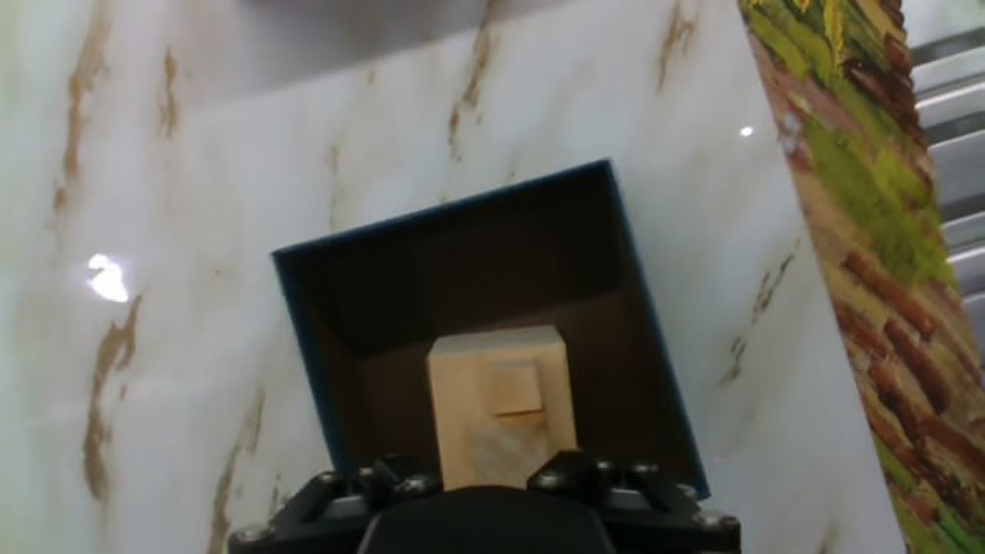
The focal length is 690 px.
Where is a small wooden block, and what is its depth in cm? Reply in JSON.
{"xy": [514, 379], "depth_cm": 27.6}
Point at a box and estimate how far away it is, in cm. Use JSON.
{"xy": [511, 259], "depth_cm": 35.2}
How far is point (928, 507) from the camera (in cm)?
35.6
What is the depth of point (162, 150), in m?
0.355
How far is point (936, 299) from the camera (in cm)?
35.2
